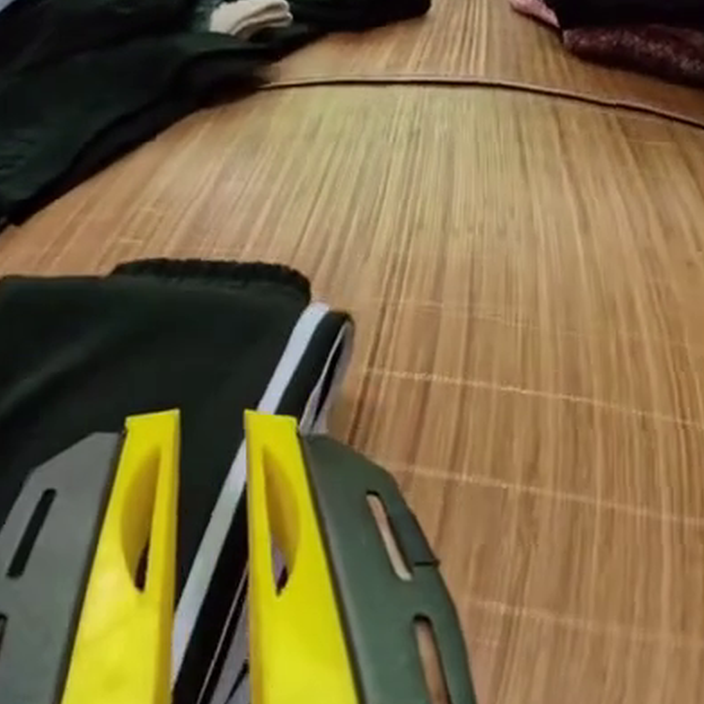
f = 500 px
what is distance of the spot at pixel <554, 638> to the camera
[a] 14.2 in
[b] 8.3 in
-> [b] 8.3 in
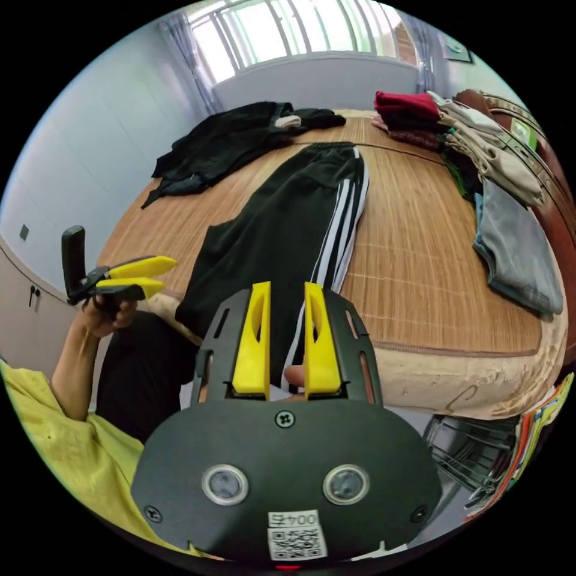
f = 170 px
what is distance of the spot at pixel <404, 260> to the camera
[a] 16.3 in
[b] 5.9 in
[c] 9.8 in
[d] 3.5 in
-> [c] 9.8 in
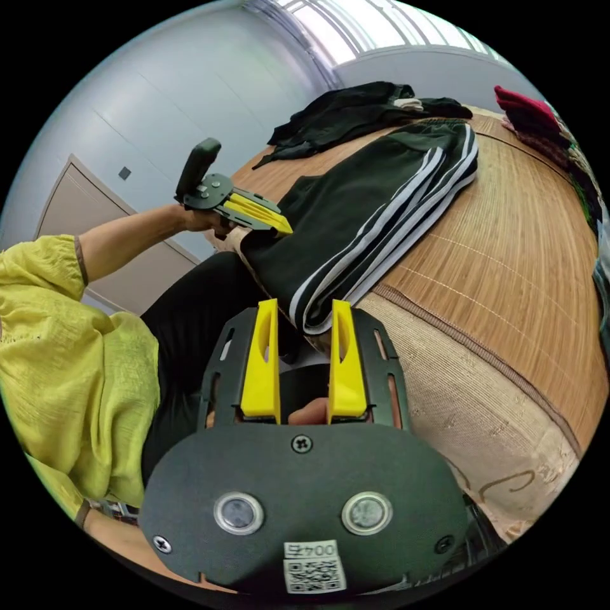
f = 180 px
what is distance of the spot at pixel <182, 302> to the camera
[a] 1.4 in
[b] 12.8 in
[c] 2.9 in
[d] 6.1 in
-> [b] 12.8 in
